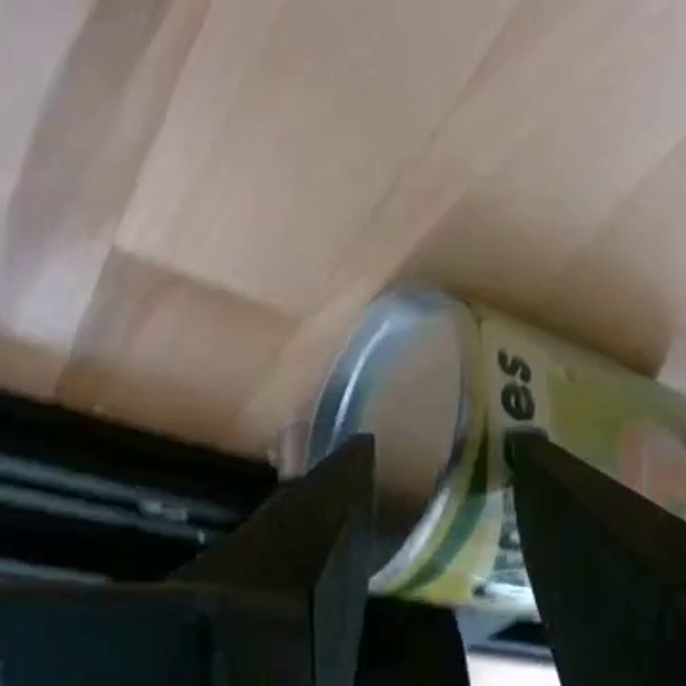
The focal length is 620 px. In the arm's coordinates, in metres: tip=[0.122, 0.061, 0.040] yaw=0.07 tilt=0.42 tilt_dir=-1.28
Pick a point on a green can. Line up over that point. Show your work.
Green can: pixel (448, 374)
Where the gripper would land: (440, 451)
Offset right in the picture ~ 0.006 m
Offset up in the picture ~ -0.002 m
Picture right, in the arm's axes = (cos(yaw), sin(yaw)) = (cos(0.07), sin(0.07)) = (0.998, 0.070)
Picture up, in the arm's axes = (-sin(yaw), cos(yaw)) = (-0.070, 0.998)
Move = offset right * picture right + offset up * picture up = 0.006 * (0.998, 0.070) + (-0.002) * (-0.070, 0.998) = (0.006, -0.002) m
Target = tip + move = (0.122, 0.061) + (0.006, -0.002) = (0.128, 0.059) m
Length of the move = sqrt(0.006**2 + (-0.002)**2) = 0.006 m
Already lined up (within 0.02 m)? 0.006 < 0.02, so yes
